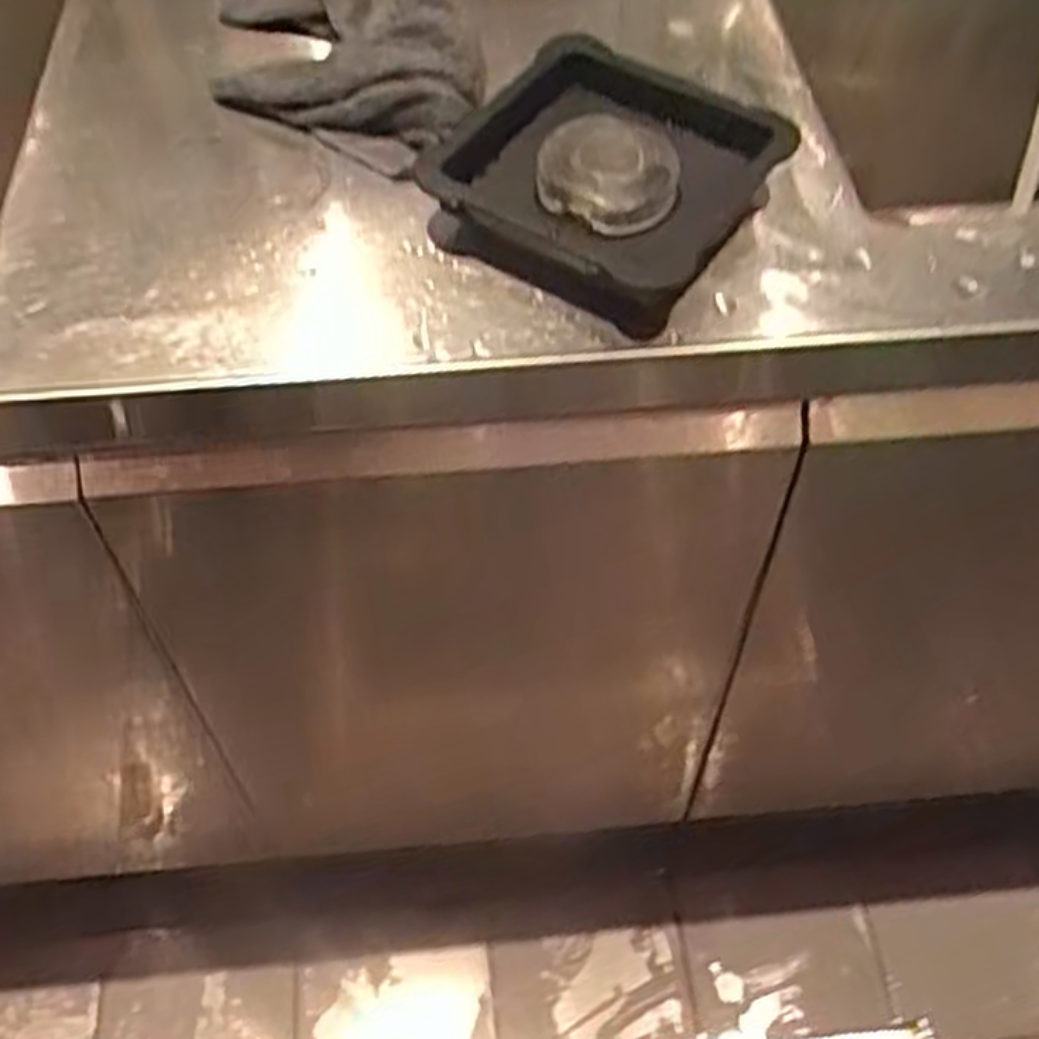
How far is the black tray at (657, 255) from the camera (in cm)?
57.9
